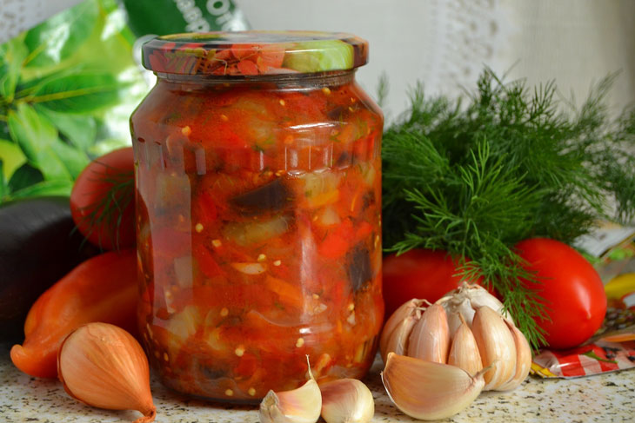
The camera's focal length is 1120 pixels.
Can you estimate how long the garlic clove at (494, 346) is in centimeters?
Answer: 3.1
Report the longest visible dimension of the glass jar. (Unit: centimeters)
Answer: 13.6
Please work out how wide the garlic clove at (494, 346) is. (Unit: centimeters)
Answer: 1.4
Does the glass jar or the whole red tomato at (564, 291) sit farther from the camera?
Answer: whole red tomato
